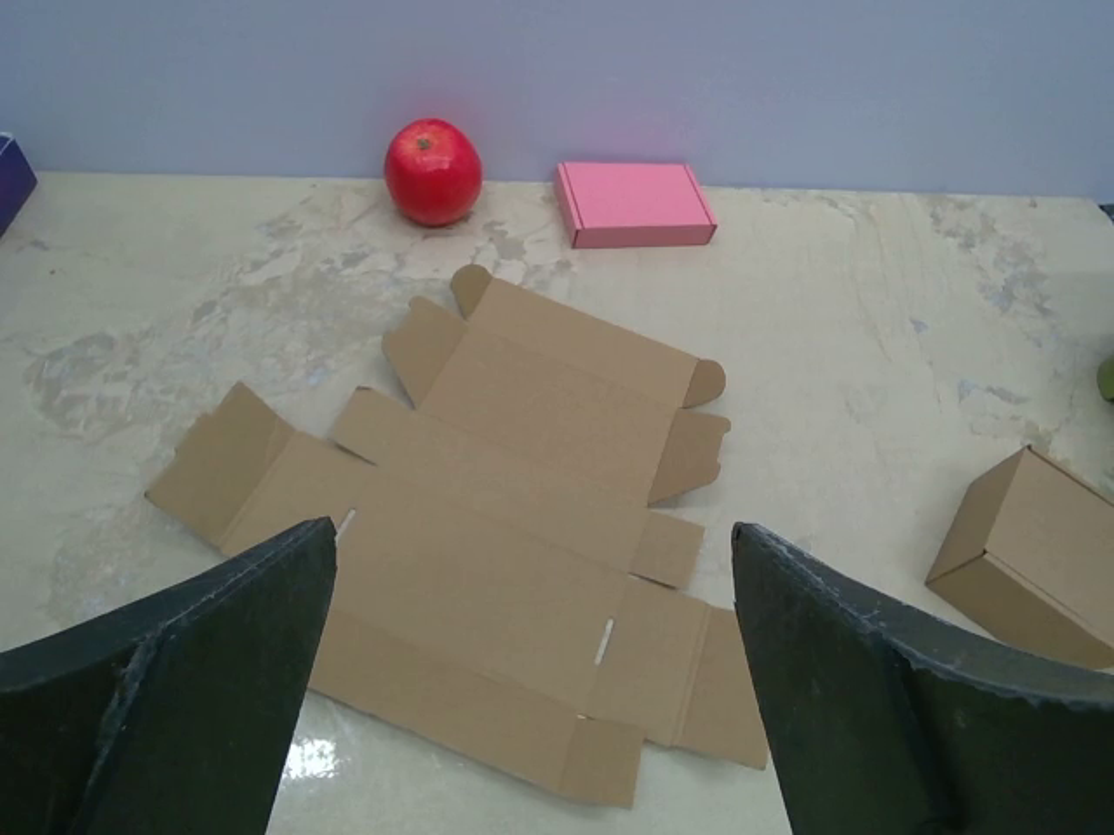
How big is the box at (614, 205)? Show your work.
Physical size ≈ 13.3 cm
Edges: (561, 205), (707, 205)
Apparent size = 707 - 561 = 146 px
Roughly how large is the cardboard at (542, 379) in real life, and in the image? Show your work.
Physical size ≈ 24.4 cm
Edges: (403, 323), (717, 450)
Apparent size = √((717 - 403)² + (450 - 323)²) = 339 px
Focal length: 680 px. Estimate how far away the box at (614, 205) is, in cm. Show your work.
Distance from the camera = focal length · physical size / apparent size = 680 · 13.3 / 146 = 61.9 cm
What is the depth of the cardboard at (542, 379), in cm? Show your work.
Distance from the camera = focal length · physical size / apparent size = 680 · 24.4 / 339 = 48.9 cm
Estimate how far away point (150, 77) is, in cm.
47.8
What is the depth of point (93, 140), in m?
0.508
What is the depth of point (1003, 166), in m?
0.714
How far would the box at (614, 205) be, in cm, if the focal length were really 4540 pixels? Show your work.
Distance from the camera = focal length · physical size / apparent size = 4540 · 13.3 / 146 = 413.6 cm
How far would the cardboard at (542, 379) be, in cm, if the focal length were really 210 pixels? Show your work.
Distance from the camera = focal length · physical size / apparent size = 210 · 24.4 / 339 = 15.1 cm
